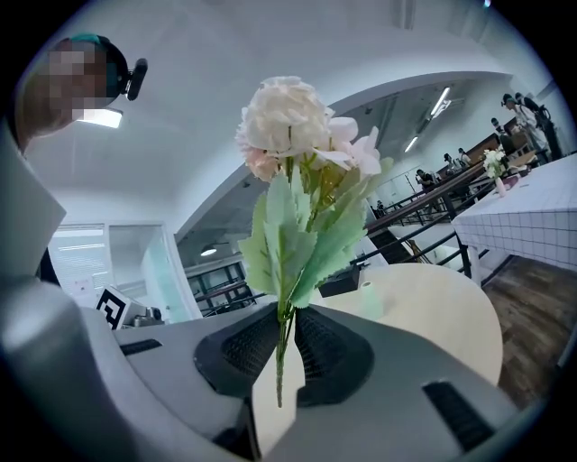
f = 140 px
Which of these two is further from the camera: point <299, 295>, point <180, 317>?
point <180, 317>
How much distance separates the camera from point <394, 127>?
9.9 ft
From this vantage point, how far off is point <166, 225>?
5.7 ft
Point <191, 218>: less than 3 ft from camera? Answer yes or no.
no
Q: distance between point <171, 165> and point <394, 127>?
19.4 ft
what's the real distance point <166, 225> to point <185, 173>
2.9 ft
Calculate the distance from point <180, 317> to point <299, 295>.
8.7 ft
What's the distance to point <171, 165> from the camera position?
5.9 ft
